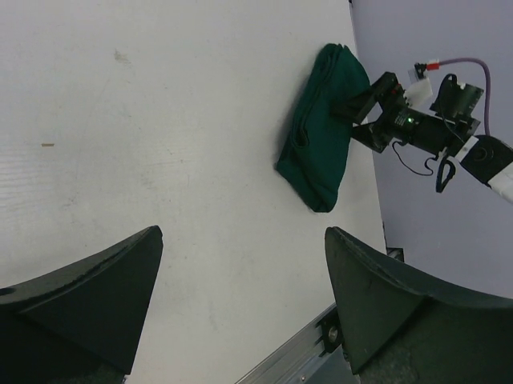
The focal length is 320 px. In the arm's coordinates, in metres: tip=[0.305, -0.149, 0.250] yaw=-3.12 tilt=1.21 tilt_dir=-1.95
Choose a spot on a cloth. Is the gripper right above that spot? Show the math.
Cloth: pixel (313, 160)
Going straight down, the gripper lands at: (85, 236)
Error right in the image ~ 0.329 m
Error up in the image ~ 0.136 m
Image right, in the arm's axes = (cos(yaw), sin(yaw)) = (cos(-3.12), sin(-3.12)) = (-1.000, -0.022)
Image up, in the arm's axes = (-sin(yaw), cos(yaw)) = (0.022, -1.000)
Move = error right * image right + error up * image up = 0.329 * (-1.000, -0.022) + 0.136 * (0.022, -1.000) = (-0.326, -0.143) m
Goal = tip + move = (0.305, -0.149) + (-0.326, -0.143) = (-0.021, -0.292) m
Length of the move = sqrt((-0.326)**2 + (-0.143)**2) = 0.356 m
Lined up (within 0.02 m)? 0.356 >= 0.02, so no
